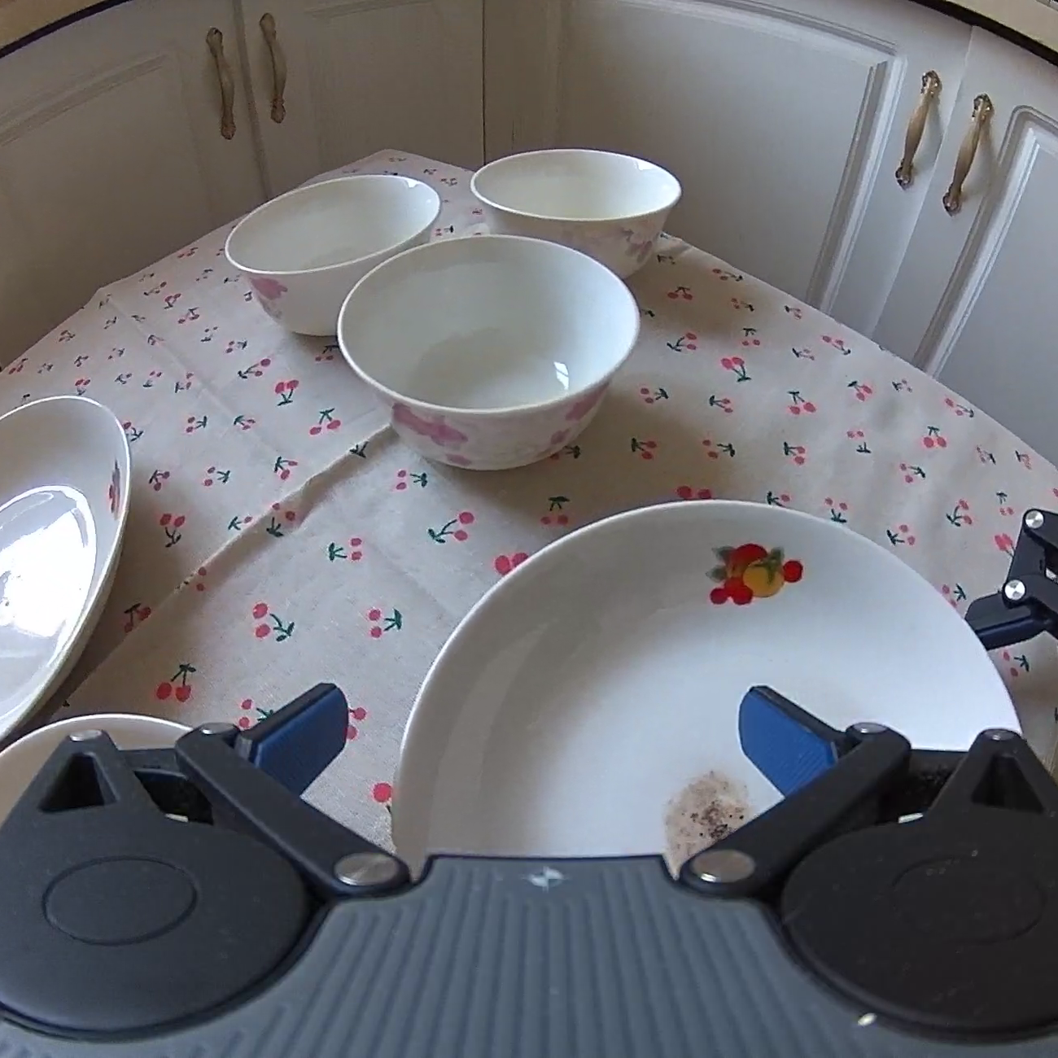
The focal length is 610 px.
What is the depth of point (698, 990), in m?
0.041
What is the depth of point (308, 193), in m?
0.274
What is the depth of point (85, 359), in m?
0.277
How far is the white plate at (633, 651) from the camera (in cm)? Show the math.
Actual size ≈ 7.8 cm
Opposite edges: (615, 516), (703, 774)
Apparent size = √((703 - 615)² + (774 - 516)²) = 273 px
Depth = focal length × actual size / apparent size = 610 × 7.8 / 273 = 17.4 cm
